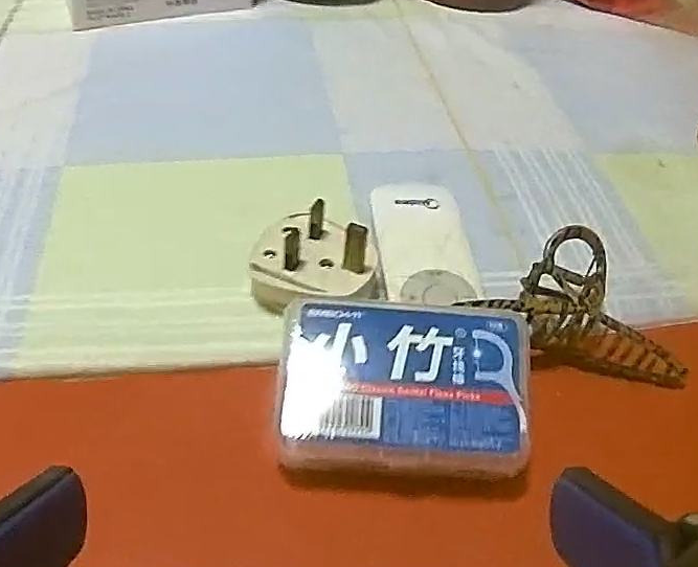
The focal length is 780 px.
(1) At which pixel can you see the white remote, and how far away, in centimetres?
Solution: (x=422, y=240), 34 cm
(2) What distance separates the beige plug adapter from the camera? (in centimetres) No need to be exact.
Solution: 32 cm
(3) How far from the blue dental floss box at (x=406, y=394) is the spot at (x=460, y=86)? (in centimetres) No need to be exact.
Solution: 28 cm
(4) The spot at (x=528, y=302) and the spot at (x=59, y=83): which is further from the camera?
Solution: the spot at (x=59, y=83)
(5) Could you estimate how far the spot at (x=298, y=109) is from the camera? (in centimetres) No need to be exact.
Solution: 44 cm
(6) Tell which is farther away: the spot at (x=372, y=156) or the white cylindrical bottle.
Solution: no white cylindrical bottle in this image
